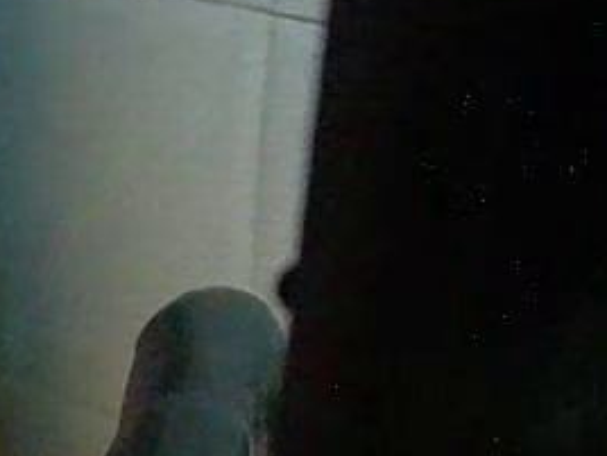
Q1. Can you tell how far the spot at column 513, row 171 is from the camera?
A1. I'd say 2.1 in.

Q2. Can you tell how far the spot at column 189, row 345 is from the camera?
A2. I'd say 3.6 in.

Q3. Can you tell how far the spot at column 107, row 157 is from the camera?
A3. I'd say 18.0 in.

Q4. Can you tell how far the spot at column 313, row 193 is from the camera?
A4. I'd say 2.2 in.

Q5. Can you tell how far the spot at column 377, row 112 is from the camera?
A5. I'd say 2.1 in.

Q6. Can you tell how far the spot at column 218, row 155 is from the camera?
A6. I'd say 16.7 in.

